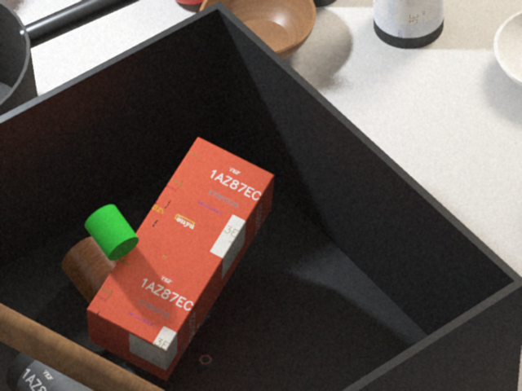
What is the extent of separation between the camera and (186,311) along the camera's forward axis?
1.529 metres

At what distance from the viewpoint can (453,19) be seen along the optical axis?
6.179 ft

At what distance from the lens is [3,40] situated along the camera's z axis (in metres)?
1.797

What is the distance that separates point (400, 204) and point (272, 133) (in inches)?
7.46

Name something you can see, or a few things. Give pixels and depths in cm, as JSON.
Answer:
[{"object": "box", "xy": [180, 259], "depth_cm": 155.0}]

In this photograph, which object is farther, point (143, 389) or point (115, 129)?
point (115, 129)

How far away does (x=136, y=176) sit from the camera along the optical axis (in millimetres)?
1732

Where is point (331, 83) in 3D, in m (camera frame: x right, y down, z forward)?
(0.067, -0.107, 1.832)

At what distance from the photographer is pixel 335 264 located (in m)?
1.679

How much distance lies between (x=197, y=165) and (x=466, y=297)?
24.9 centimetres

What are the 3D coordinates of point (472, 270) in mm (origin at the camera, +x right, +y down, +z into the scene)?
(164, 58, 1494)

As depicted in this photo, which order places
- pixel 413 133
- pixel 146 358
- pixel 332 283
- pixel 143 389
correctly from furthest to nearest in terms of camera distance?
1. pixel 413 133
2. pixel 332 283
3. pixel 146 358
4. pixel 143 389

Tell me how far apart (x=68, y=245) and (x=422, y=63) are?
0.393 m

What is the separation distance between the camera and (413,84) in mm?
1826

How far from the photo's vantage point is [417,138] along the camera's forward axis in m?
1.779

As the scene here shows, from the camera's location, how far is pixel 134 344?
153.5 cm

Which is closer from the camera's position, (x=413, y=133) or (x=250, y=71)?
(x=250, y=71)

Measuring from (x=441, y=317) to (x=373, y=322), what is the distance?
7.4cm
